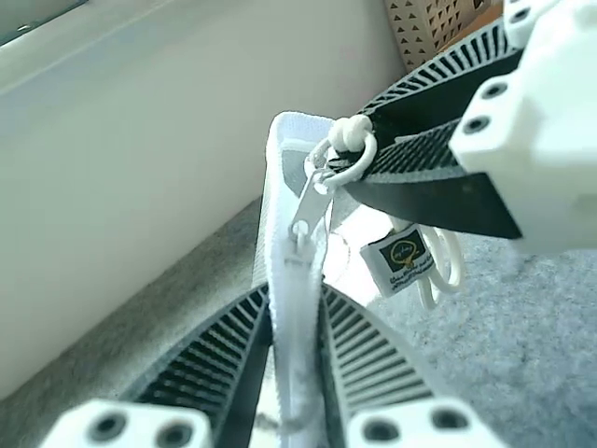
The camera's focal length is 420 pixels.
Prompt: What is the direct line distance between point x=271, y=305 and point x=505, y=412 in millimetres? A rough figure will do. Answer in JSON.
Response: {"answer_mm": 190}

Prompt: hey which is further back, point x=263, y=296 or point x=242, y=203
Answer in JSON.
Response: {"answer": "point x=242, y=203"}

Prompt: Say the depth of point x=505, y=412. Report lengths in millimetres. A rough figure will do. Answer in JSON.
Response: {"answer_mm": 241}

